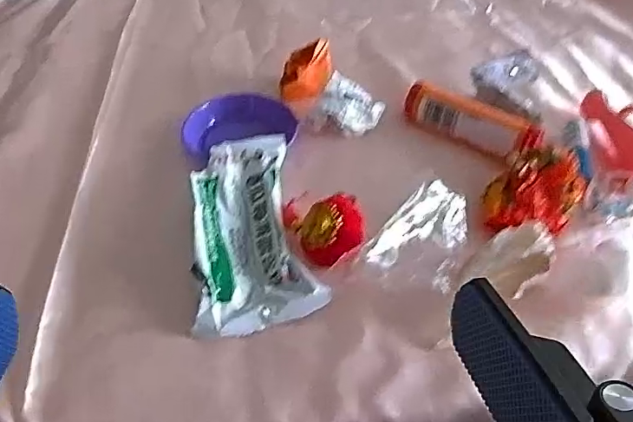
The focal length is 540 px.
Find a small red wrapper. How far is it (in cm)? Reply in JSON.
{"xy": [329, 227], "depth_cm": 26.3}
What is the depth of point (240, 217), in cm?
28.5
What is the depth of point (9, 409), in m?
0.217
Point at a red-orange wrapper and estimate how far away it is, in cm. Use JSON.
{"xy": [532, 188], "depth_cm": 26.3}
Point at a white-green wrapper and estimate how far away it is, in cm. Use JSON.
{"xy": [247, 246], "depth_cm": 27.3}
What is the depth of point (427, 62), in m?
0.422
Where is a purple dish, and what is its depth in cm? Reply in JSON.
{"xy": [238, 121], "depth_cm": 37.7}
